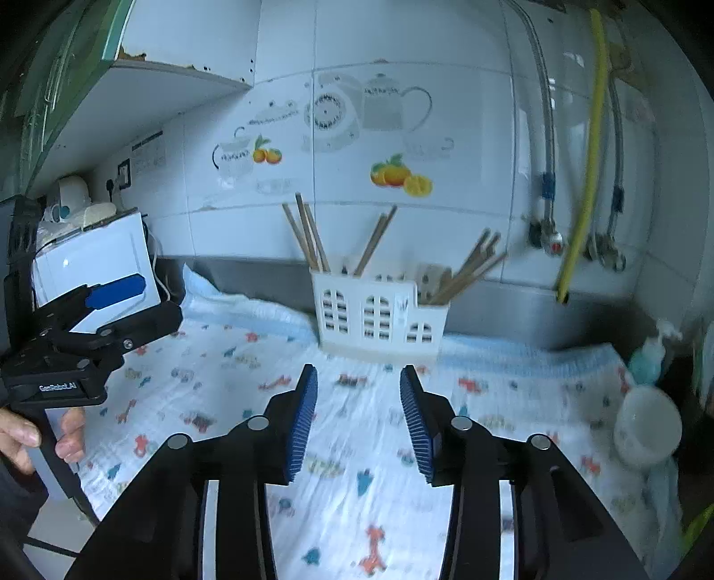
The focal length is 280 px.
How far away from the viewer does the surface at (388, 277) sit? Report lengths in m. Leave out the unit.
0.407

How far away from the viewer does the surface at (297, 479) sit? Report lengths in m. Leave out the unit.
0.239

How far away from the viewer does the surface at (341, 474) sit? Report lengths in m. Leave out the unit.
0.247

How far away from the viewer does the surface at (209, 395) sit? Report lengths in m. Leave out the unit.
0.340

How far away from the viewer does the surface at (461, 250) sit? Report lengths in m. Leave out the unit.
0.424

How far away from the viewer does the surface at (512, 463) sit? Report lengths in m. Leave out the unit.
0.062

